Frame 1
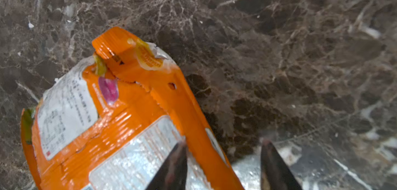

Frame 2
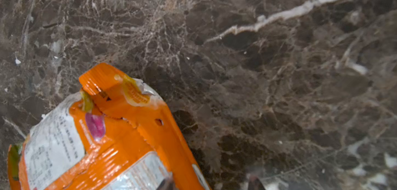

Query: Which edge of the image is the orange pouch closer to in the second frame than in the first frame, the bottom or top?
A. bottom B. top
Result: A.
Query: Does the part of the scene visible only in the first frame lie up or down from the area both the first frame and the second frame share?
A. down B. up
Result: A.
